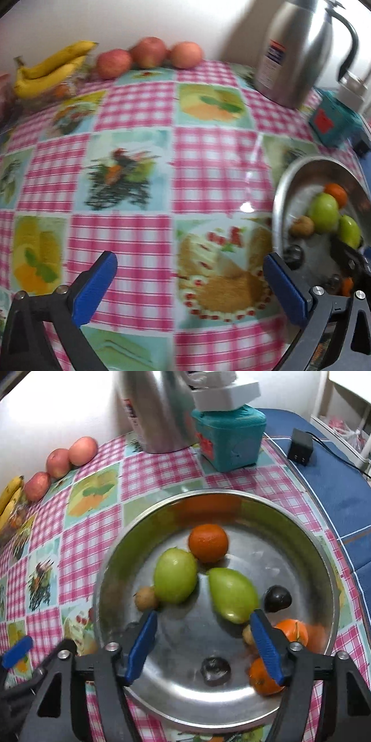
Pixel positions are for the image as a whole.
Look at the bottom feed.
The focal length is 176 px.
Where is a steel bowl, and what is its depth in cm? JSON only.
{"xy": [303, 531], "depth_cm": 15.0}
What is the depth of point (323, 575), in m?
0.139
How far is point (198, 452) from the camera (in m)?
0.245
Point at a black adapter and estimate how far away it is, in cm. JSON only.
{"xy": [300, 446], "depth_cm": 19.2}
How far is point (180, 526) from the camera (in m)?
0.190
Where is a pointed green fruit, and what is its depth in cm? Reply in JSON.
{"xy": [232, 594], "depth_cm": 13.8}
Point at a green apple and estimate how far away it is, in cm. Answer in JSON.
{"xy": [175, 575], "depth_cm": 14.2}
